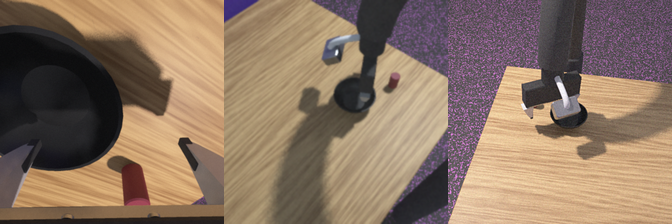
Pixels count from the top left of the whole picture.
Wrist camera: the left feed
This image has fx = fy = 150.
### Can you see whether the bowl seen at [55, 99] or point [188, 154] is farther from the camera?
the bowl seen at [55, 99]

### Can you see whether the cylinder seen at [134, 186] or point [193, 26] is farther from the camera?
the cylinder seen at [134, 186]

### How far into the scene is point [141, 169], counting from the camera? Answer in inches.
6.4 inches

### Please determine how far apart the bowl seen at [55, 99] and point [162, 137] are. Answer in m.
0.107 meters

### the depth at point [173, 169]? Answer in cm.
17.4 centimeters

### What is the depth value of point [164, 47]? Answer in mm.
106 millimeters

